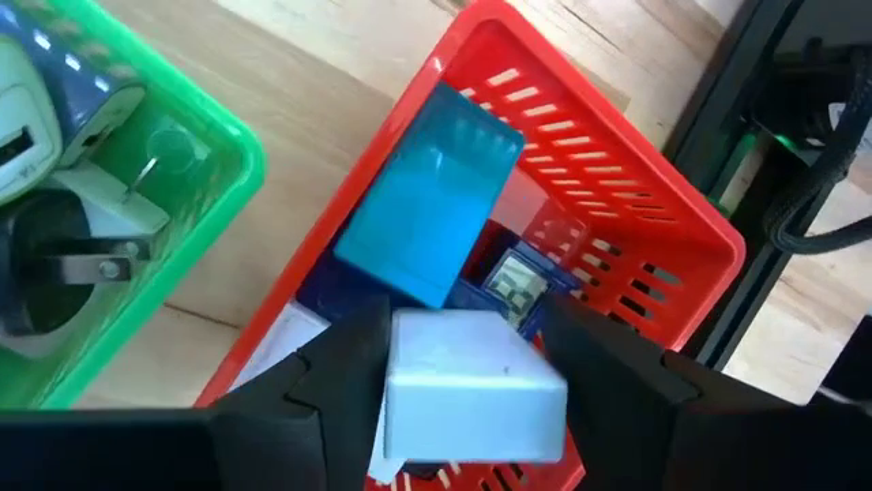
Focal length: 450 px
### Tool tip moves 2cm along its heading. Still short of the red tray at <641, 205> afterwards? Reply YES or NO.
YES

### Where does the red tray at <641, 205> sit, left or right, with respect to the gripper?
right

